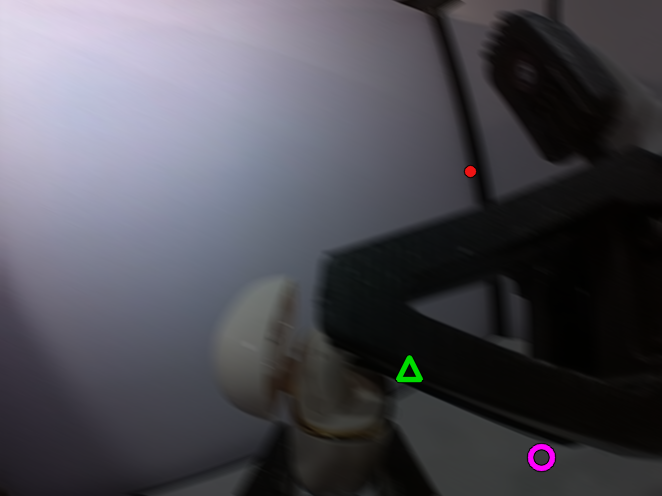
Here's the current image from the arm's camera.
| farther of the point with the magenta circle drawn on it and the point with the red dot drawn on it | The point with the red dot drawn on it. |
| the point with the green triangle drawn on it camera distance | 0.060 meters. |
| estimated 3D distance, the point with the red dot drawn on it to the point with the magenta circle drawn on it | 0.692 meters. |
